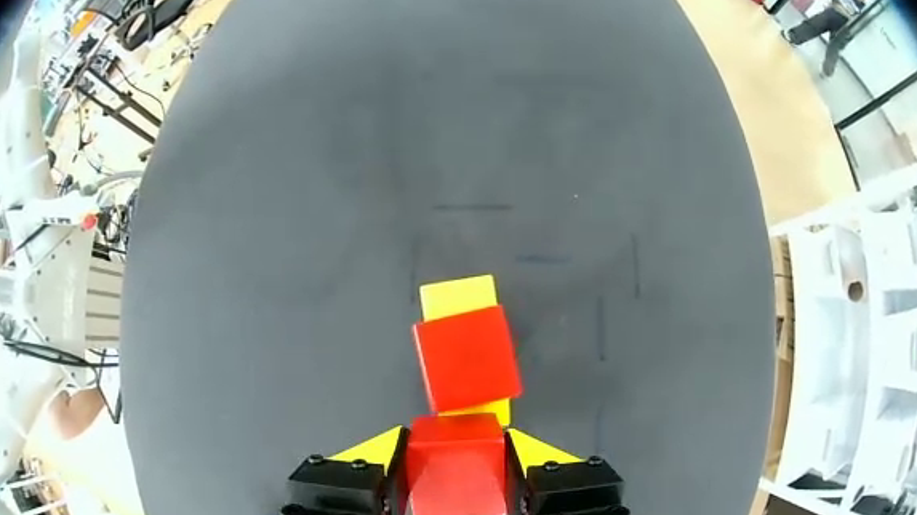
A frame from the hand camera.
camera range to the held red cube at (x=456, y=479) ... 94 millimetres
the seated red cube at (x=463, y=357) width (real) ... 30 millimetres
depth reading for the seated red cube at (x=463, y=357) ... 106 millimetres
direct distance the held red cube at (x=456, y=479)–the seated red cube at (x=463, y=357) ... 39 millimetres
